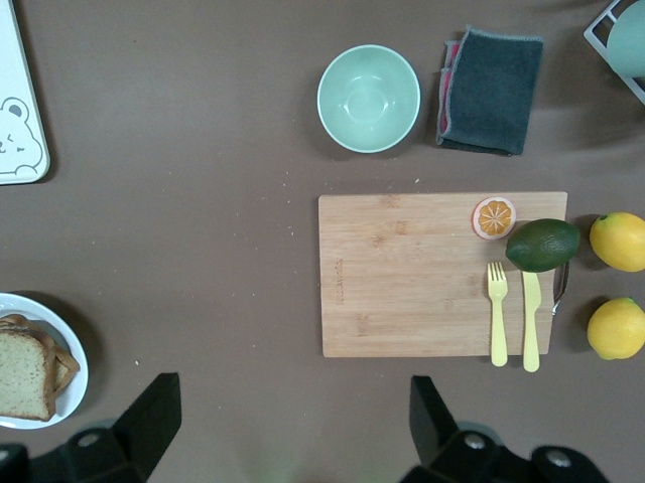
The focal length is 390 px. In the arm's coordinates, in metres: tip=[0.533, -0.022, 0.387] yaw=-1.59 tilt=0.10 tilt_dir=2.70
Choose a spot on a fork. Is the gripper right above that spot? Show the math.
Fork: at (498, 287)
Where the gripper would land: (325, 229)
Error right in the image ≈ 0.235 m
Error up in the image ≈ -0.079 m
Image right, in the arm's axes = (cos(yaw), sin(yaw)) = (cos(-1.59), sin(-1.59)) = (-0.019, -1.000)
Image up, in the arm's axes = (-sin(yaw), cos(yaw)) = (1.000, -0.019)
Move = error right × image right + error up × image up = 0.235 × (-0.019, -1.000) + (-0.079) × (1.000, -0.019) = (-0.083, -0.233) m
New position = tip + move = (0.533, -0.022) + (-0.083, -0.233) = (0.450, -0.255) m
Length of the move = √((-0.083)² + (-0.233)²) = 0.247 m
Lined up (within 0.02 m)? 0.247 ≥ 0.02, so no
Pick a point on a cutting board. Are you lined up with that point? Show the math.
Cutting board: at (404, 259)
Where the gripper would land: (325, 229)
Error right in the image ≈ 0.108 m
Error up in the image ≈ -0.041 m
Image right, in the arm's axes = (cos(yaw), sin(yaw)) = (cos(-1.59), sin(-1.59)) = (-0.019, -1.000)
Image up, in the arm's axes = (-sin(yaw), cos(yaw)) = (1.000, -0.019)
Move = error right × image right + error up × image up = 0.108 × (-0.019, -1.000) + (-0.041) × (1.000, -0.019) = (-0.043, -0.107) m
New position = tip + move = (0.533, -0.022) + (-0.043, -0.107) = (0.490, -0.129) m
Length of the move = √((-0.043)² + (-0.107)²) = 0.115 m
Lined up (within 0.02 m)? 0.115 ≥ 0.02, so no
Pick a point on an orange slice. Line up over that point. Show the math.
Orange slice: at (494, 215)
Where the gripper would land: (325, 229)
Error right in the image ≈ 0.223 m
Error up in the image ≈ 0.019 m
Image right, in the arm's axes = (cos(yaw), sin(yaw)) = (cos(-1.59), sin(-1.59)) = (-0.019, -1.000)
Image up, in the arm's axes = (-sin(yaw), cos(yaw)) = (1.000, -0.019)
Move = error right × image right + error up × image up = 0.223 × (-0.019, -1.000) + 0.019 × (1.000, -0.019) = (0.015, -0.223) m
New position = tip + move = (0.533, -0.022) + (0.015, -0.223) = (0.548, -0.245) m
Length of the move = √(0.015² + (-0.223)²) = 0.224 m
Lined up before the move (within 0.02 m)? 0.224 ≥ 0.02, so no
